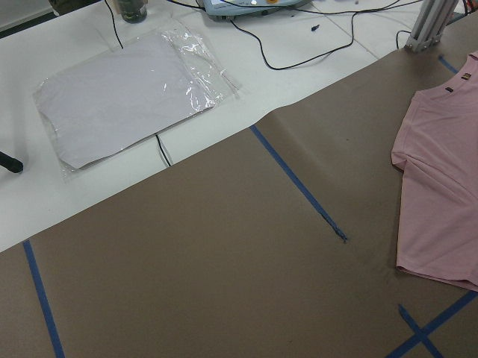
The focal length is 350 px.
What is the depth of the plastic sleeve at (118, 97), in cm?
81.1
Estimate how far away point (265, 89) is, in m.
0.794
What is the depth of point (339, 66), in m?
0.823
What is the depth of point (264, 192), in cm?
54.5
